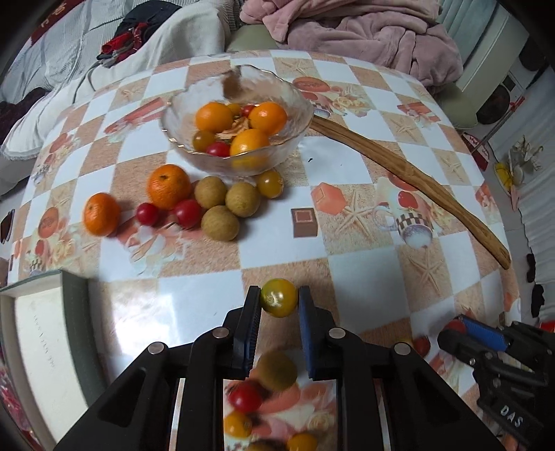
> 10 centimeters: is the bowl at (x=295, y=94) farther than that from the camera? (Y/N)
Y
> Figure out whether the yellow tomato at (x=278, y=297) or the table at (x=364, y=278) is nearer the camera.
yellow tomato
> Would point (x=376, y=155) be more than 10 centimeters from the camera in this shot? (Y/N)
Y
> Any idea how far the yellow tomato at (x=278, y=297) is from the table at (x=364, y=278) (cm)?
8.3
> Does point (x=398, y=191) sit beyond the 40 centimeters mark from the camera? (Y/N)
N
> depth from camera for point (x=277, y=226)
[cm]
16.6
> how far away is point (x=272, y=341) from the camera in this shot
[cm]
13.6
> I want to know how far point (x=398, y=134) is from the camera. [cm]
22.4
